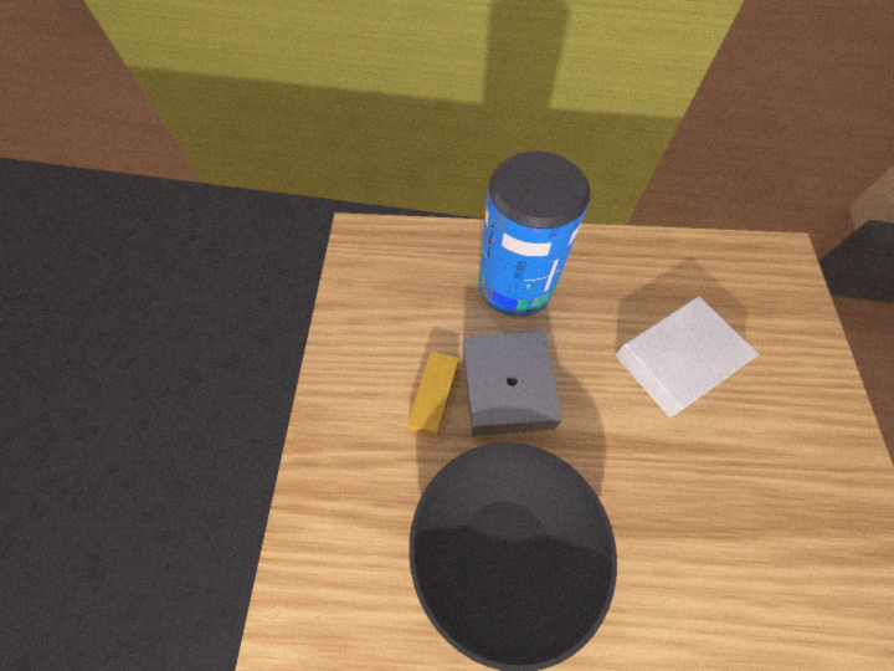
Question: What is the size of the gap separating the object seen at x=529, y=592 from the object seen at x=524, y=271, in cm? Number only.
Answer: 11.6

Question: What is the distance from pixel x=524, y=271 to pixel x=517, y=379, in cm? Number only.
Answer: 7.9

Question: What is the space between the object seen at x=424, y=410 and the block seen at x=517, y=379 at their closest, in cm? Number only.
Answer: 0.4

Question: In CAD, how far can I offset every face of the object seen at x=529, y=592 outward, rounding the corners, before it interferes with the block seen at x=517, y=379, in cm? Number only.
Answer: 1.7

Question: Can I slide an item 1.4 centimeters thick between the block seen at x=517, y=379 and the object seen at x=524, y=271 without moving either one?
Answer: Yes.

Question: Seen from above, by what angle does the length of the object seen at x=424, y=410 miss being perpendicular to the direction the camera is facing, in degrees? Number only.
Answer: 75

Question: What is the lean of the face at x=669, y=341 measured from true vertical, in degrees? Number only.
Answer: 90

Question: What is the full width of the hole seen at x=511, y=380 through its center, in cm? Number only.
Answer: 0.8

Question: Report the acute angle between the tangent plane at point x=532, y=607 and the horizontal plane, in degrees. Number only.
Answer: 29

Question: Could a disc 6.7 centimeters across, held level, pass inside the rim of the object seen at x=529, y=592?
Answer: Yes.

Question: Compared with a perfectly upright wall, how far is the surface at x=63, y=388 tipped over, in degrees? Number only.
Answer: 90

